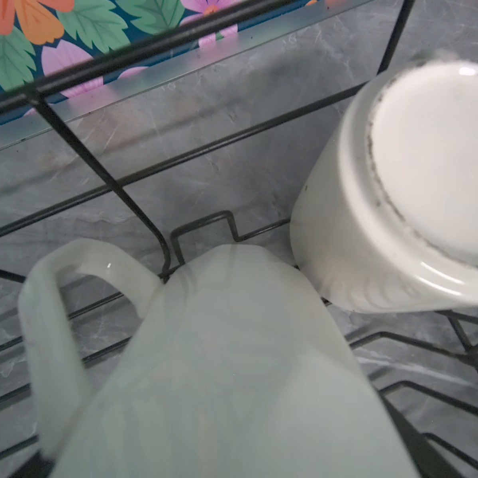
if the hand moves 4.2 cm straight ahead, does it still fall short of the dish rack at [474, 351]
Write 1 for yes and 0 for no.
1
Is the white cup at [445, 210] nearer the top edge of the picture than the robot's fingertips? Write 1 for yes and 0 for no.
1
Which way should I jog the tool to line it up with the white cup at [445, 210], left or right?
right
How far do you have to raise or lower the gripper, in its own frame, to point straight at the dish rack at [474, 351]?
4.6 cm down
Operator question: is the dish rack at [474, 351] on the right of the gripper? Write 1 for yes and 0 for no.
1
